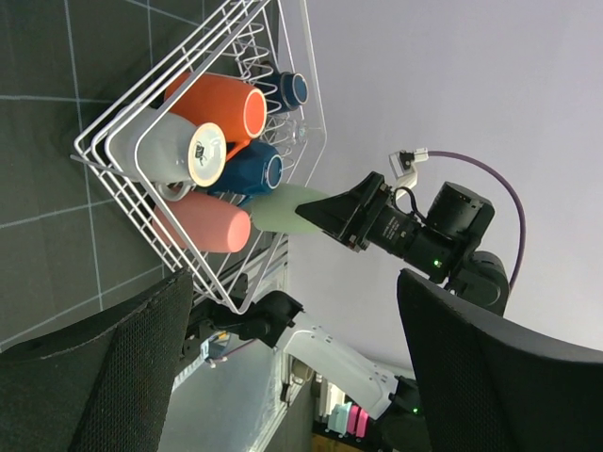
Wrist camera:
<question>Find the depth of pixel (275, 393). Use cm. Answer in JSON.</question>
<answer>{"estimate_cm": 103.7}</answer>
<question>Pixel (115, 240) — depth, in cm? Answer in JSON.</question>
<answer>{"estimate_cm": 44.0}</answer>
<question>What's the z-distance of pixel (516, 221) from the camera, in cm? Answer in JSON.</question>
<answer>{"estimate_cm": 71.6}</answer>
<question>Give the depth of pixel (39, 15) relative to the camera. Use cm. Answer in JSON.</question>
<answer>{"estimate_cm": 32.4}</answer>
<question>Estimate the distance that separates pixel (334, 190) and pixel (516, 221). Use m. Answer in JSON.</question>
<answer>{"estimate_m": 0.375}</answer>
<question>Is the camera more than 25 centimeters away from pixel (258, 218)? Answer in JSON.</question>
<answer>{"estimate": true}</answer>
